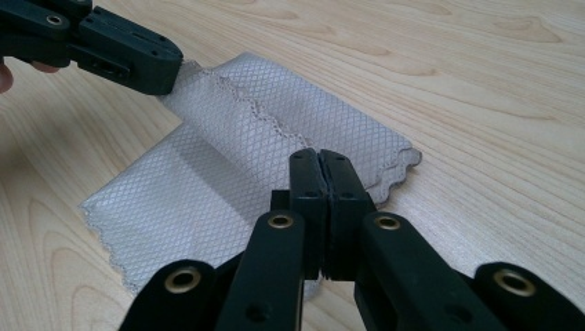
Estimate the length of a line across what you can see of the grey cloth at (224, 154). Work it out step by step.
Real span ≈ 15.8 cm
Opposite edges: (83, 208), (352, 107)
Span in the image = √((352 - 83)² + (208 - 107)²) = 287 px
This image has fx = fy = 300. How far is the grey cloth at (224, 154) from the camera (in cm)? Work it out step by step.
Distance = focal length × real span / span in the image = 300 × 15.8 / 287 = 16.5 cm
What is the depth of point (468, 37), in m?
0.195
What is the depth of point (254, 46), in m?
0.228
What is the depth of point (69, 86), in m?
0.243
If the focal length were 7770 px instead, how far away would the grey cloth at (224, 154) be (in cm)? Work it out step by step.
Distance = focal length × real span / span in the image = 7770 × 15.8 / 287 = 427.8 cm
